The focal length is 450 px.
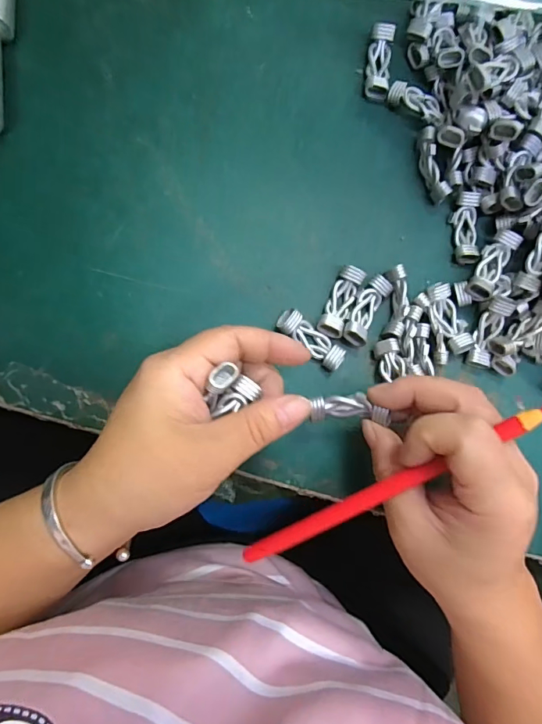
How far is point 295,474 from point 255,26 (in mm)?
284

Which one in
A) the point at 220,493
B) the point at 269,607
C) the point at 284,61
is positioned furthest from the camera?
the point at 220,493

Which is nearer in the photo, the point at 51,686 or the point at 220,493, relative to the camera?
the point at 51,686

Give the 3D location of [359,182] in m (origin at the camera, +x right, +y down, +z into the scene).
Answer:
(0.057, -0.116, 0.293)

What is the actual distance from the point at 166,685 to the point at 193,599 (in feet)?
0.228

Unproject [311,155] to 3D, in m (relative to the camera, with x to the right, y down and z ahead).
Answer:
(0.026, -0.133, 0.291)

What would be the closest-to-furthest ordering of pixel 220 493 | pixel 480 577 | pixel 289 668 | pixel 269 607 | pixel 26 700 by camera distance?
1. pixel 26 700
2. pixel 480 577
3. pixel 289 668
4. pixel 269 607
5. pixel 220 493

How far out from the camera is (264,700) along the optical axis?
0.666ft

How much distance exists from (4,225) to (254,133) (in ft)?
0.524

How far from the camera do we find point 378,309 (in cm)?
28.3

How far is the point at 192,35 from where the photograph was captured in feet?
0.928

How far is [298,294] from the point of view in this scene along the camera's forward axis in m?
0.281

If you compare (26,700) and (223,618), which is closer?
(26,700)

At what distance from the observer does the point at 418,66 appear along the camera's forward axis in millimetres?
296

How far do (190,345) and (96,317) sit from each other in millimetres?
85

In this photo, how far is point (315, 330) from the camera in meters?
0.276

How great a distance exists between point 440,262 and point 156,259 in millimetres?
178

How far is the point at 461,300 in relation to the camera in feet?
0.936

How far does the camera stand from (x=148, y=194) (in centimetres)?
27.4

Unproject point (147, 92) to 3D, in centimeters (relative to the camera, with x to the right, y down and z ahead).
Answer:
(-7.6, -16.5, 27.8)

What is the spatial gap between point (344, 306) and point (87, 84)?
205 millimetres

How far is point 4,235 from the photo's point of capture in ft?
0.861

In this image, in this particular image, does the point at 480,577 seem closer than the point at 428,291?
Yes
